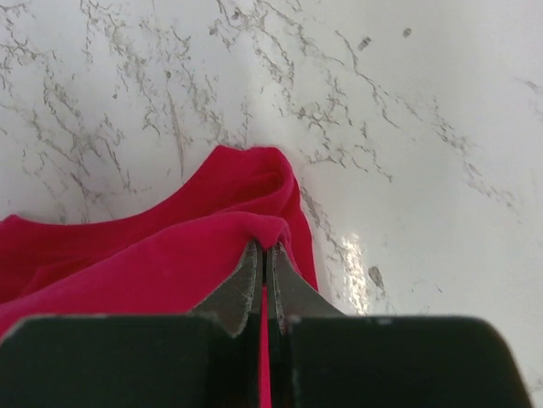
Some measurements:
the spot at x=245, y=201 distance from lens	22cm
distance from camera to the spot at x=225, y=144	22cm
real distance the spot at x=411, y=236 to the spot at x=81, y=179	21cm
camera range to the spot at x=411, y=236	23cm
